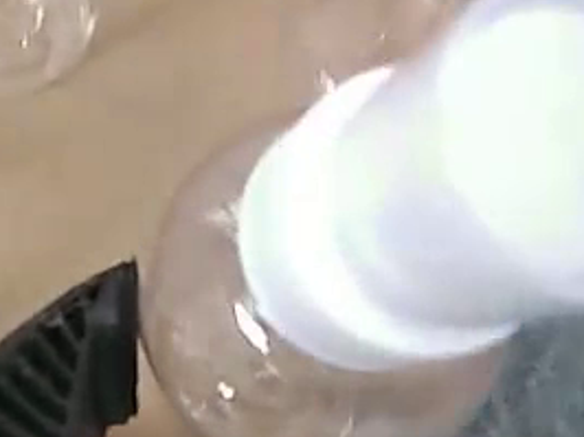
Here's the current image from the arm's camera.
Operator: How far off is the spot at (110, 69) from whoever took this picture?
1) 136 millimetres
2) 208 millimetres
3) 319 millimetres
Robot: 2)
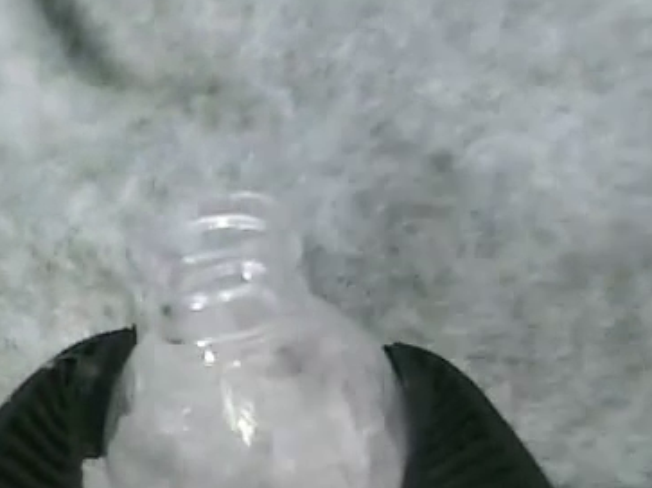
Operator: How far off is the spot at (99, 282) from whoever took this picture?
1) 102 millimetres
2) 150 millimetres
Robot: 2)
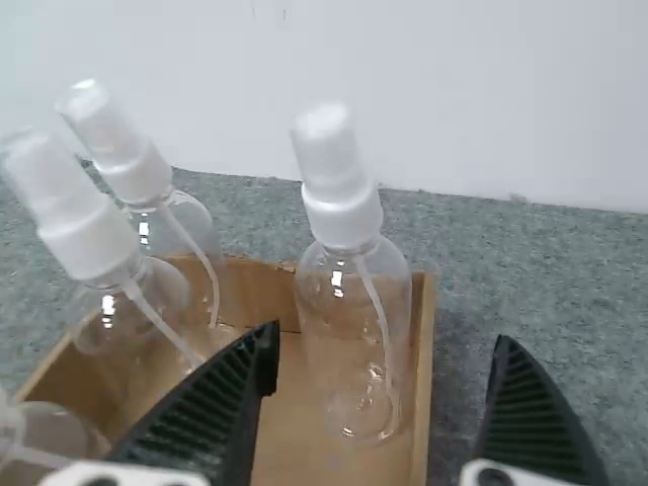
Operator: How far off is the spot at (609, 84) from whoever took this picture?
1) 75 millimetres
2) 154 millimetres
3) 314 millimetres
Robot: 3)
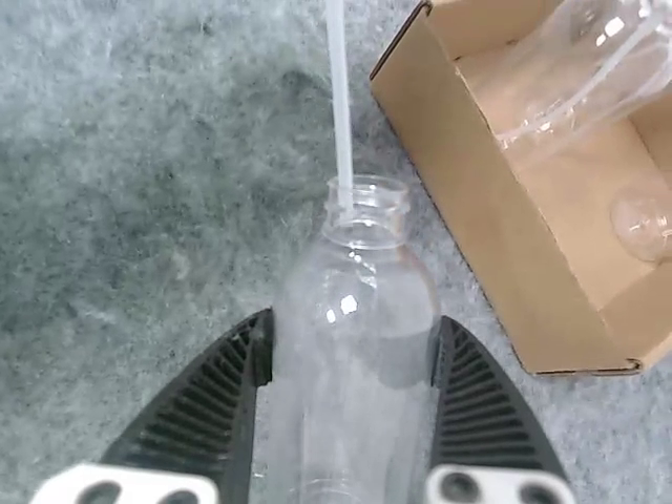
Operator: How far off is the spot at (465, 479) from whoever took this picture?
1) 159 millimetres
2) 111 millimetres
3) 229 millimetres
4) 77 millimetres
Robot: 4)
